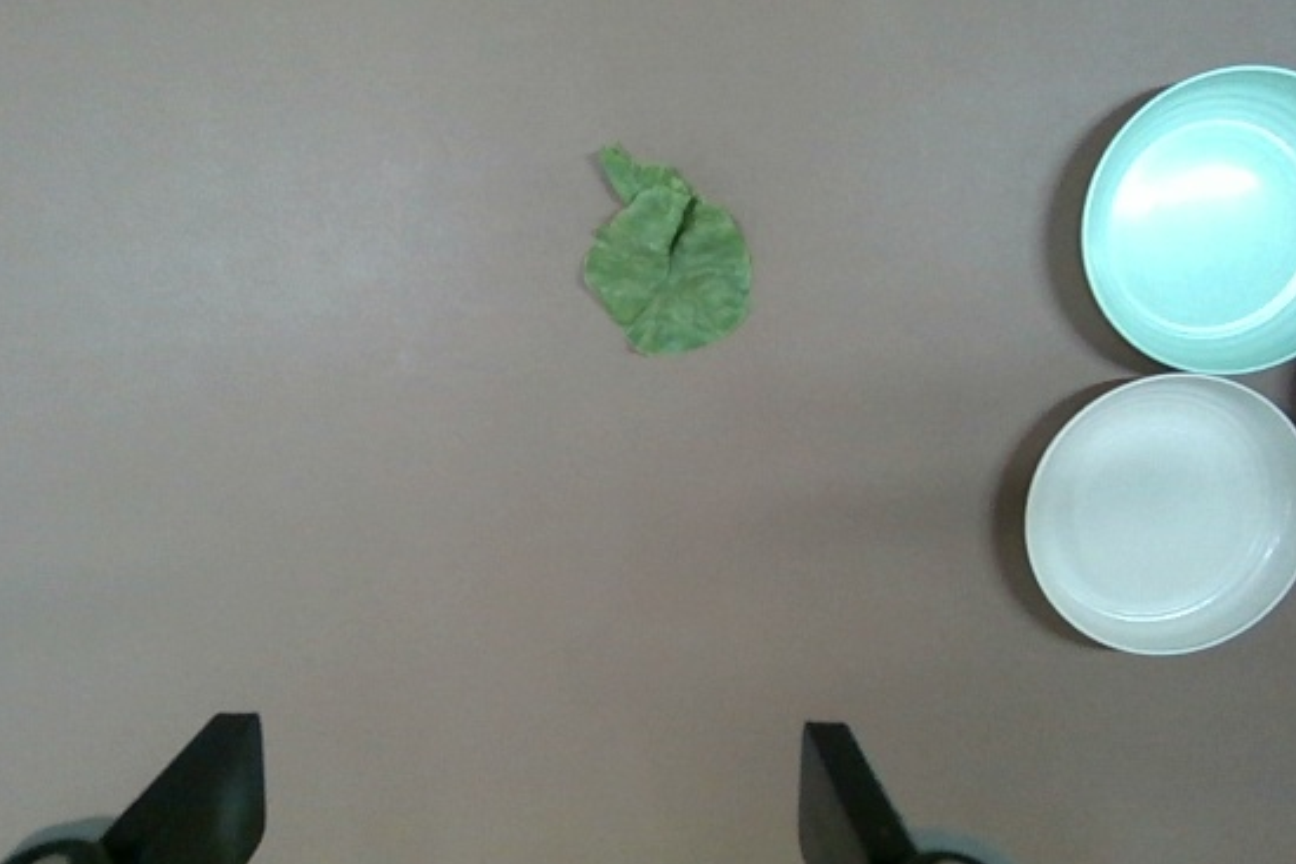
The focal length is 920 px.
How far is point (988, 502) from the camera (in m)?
0.645
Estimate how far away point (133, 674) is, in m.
0.676
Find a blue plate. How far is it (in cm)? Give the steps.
Pixel: (1209, 217)
Opposite edges: (1209, 74), (1209, 373)
Size in the image = 373 − 74 = 299 px
Real size ≈ 19.4 cm
Depth = focal length × real size / size in the image = 920 × 19.4 / 299 = 59.7 cm
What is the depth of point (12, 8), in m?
0.611
